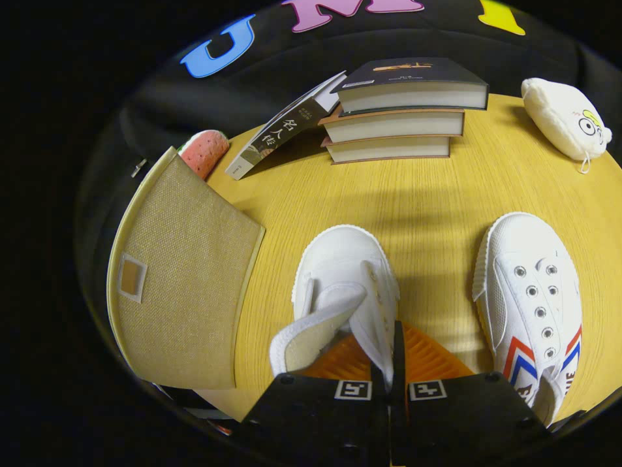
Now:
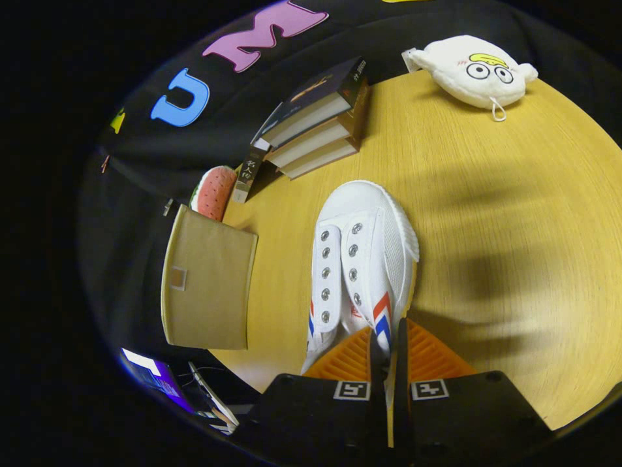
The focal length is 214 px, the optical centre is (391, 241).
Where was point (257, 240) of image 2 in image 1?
[264, 234]
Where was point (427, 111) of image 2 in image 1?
[517, 140]
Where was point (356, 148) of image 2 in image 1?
[447, 152]
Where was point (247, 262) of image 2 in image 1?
[244, 266]
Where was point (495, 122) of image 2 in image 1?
[579, 173]
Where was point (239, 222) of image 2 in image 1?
[228, 203]
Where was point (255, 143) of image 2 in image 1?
[317, 98]
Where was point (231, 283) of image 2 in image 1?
[217, 296]
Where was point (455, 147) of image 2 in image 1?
[556, 187]
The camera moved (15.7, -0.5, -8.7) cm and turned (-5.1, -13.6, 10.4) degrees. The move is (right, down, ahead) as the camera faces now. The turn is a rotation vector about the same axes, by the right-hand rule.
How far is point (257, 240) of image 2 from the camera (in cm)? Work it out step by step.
Same point in image 1: (264, 234)
Lens distortion: too large to triangulate
Estimated depth ≈ 36.6 cm
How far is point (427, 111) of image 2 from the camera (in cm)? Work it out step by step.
Same point in image 1: (517, 140)
Lens distortion: too large to triangulate
Estimated depth ≈ 27.6 cm
